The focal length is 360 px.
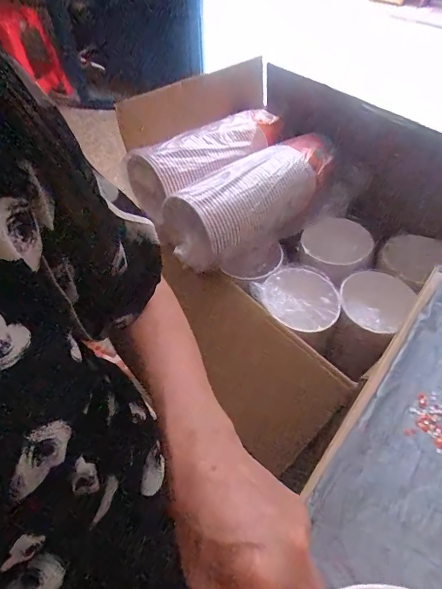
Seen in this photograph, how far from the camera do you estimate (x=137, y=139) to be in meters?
0.849

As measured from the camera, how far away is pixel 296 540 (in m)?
0.200

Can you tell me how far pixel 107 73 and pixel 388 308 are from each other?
2.721 ft

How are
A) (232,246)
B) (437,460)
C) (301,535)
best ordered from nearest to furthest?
1. (301,535)
2. (437,460)
3. (232,246)

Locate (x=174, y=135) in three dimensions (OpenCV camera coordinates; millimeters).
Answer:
(-104, -358, 810)

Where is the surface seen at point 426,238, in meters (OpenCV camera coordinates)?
(0.487, -0.133, 0.850)

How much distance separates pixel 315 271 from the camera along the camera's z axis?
79.6 centimetres

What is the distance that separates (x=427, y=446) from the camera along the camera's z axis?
15.03 inches

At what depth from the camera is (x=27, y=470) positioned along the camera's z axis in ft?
0.771

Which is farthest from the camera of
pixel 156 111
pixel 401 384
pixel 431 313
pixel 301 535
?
pixel 156 111

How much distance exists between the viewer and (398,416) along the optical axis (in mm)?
400

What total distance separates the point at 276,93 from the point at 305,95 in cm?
9.1

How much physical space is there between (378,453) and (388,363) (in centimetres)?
10.8

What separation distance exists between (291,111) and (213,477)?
0.900 m

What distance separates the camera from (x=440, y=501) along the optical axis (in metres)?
0.355

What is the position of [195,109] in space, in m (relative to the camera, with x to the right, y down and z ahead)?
(-0.057, -0.417, 0.811)

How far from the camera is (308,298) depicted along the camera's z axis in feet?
2.489

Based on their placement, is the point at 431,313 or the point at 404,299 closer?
the point at 431,313

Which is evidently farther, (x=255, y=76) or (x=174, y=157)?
(x=255, y=76)

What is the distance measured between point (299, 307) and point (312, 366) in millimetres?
131

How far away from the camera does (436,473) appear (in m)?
0.369

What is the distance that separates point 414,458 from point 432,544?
0.074 metres

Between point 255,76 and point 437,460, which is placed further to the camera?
point 255,76
